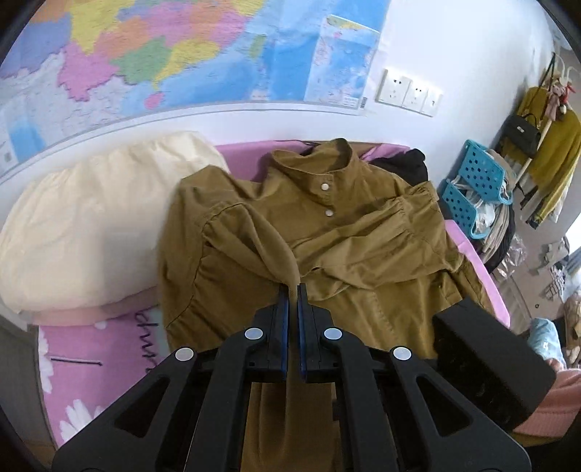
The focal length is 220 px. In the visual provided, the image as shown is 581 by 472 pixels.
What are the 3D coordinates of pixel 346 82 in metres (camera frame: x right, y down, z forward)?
(0.114, -0.308, 0.365)

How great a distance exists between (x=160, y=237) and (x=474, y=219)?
101.8 cm

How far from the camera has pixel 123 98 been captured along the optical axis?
237 millimetres

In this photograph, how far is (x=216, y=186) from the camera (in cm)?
27.5

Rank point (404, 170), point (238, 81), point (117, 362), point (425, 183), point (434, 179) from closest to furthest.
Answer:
point (117, 362) → point (238, 81) → point (425, 183) → point (404, 170) → point (434, 179)

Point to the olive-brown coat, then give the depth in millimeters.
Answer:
(345, 236), 328 millimeters

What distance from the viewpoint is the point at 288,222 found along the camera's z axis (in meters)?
0.367

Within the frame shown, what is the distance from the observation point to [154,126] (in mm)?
304

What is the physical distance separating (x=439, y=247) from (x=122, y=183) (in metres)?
0.538

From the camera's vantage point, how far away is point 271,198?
0.380 m

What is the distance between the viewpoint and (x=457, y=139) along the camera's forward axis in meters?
0.613

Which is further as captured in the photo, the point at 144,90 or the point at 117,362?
the point at 144,90

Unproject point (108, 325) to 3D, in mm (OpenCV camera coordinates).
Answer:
(-248, 123, 215)

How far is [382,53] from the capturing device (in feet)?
1.059

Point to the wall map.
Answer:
(163, 55)

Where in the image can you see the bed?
(91, 363)

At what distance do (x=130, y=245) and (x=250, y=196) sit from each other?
209 millimetres

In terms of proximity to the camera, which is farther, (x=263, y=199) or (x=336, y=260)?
(x=263, y=199)

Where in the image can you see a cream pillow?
(91,225)

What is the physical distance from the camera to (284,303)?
0.324ft

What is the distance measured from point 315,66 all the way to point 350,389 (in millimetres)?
445
